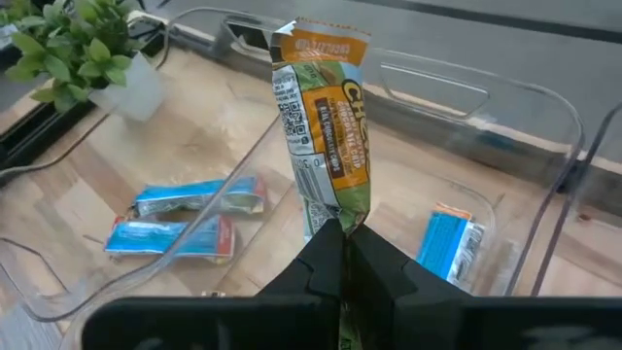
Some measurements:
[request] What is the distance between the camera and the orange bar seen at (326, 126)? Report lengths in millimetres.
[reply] Approx. 95 millimetres.
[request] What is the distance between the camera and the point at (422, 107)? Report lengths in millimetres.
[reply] Approx. 297 millimetres.
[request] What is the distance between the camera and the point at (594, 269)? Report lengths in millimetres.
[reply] Approx. 202 millimetres.
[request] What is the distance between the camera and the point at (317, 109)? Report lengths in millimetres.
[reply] Approx. 93 millimetres.
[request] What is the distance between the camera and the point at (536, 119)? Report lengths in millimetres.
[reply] Approx. 264 millimetres.
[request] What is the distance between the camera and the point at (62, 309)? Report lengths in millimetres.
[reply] Approx. 289 millimetres.
